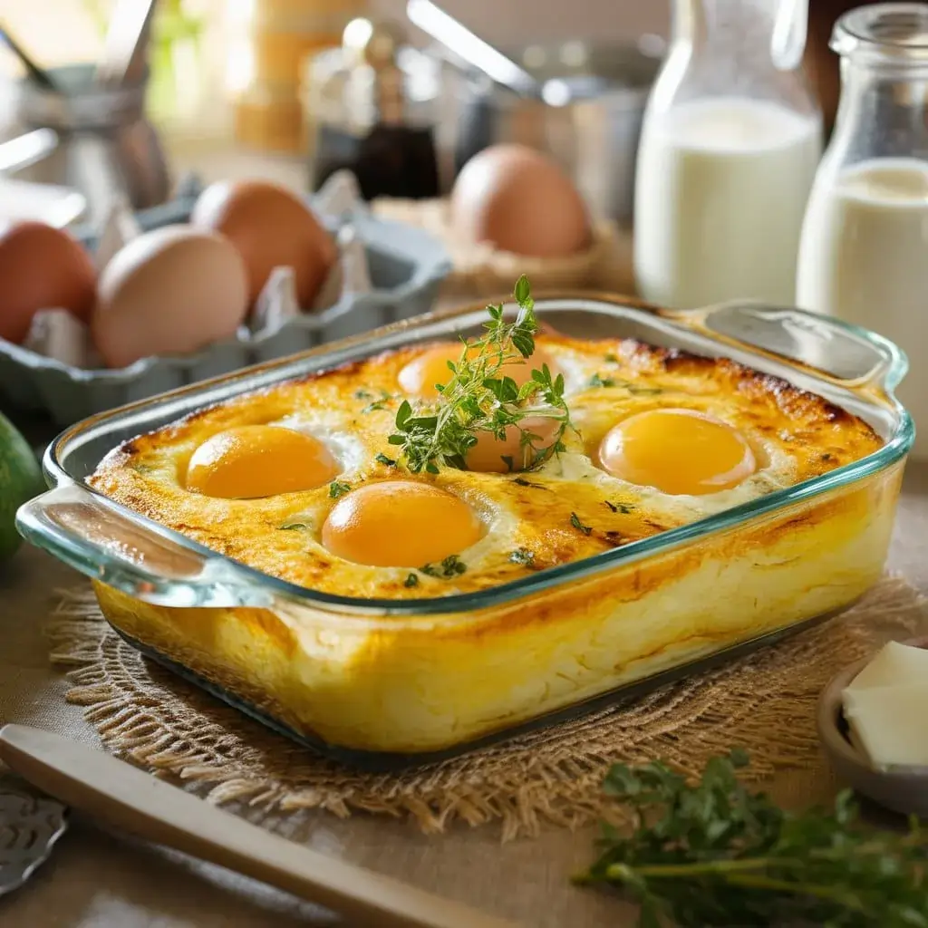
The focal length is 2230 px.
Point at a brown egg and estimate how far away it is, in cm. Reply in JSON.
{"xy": [169, 294], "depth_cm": 78.1}
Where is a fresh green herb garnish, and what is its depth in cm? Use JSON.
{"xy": [486, 398], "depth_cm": 64.5}
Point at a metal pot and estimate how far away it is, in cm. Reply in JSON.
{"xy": [570, 114], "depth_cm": 96.3}
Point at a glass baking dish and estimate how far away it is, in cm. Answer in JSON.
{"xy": [524, 619], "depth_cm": 57.3}
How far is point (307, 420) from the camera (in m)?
0.68
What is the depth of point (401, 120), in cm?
98.6
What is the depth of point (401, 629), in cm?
55.9
